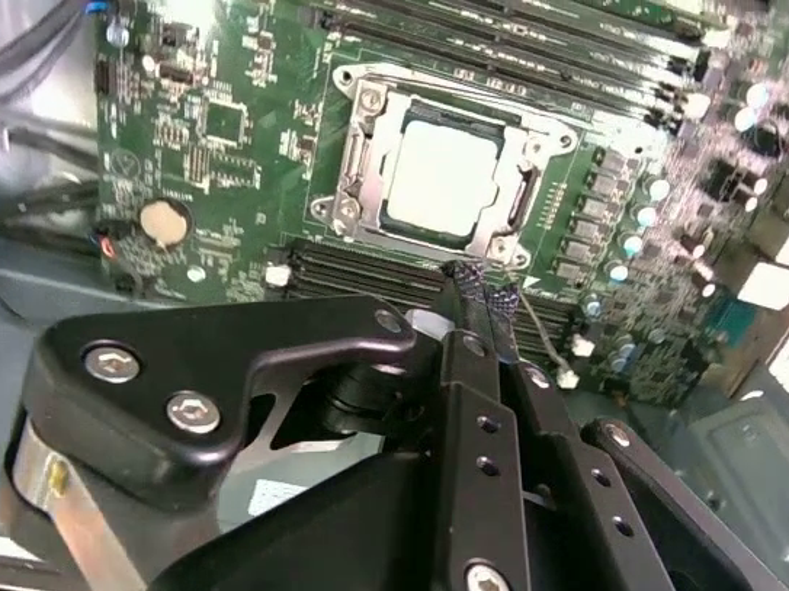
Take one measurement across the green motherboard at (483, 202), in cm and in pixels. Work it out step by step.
True span ≈ 29.5 cm
Opposite edges: (102, 202), (766, 202)
Span in pixels = 766 - 102 = 664 px
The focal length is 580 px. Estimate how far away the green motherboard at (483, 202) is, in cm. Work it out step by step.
Distance from the camera = focal length * true span / span in pixels = 580 * 29.5 / 664 = 25.8 cm
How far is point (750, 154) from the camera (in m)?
0.244
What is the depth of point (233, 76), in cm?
22.8
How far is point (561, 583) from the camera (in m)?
0.077
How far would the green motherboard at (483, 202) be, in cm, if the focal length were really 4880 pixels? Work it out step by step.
Distance from the camera = focal length * true span / span in pixels = 4880 * 29.5 / 664 = 216.8 cm
